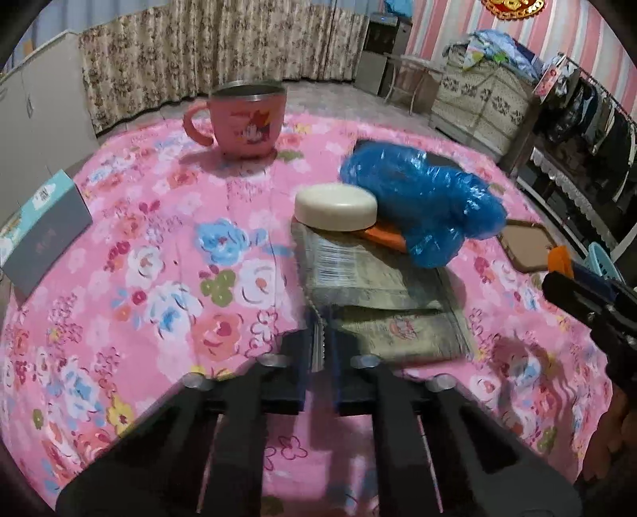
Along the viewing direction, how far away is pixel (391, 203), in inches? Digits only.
6.2

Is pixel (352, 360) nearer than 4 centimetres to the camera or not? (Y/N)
N

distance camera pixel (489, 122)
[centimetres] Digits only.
139.2

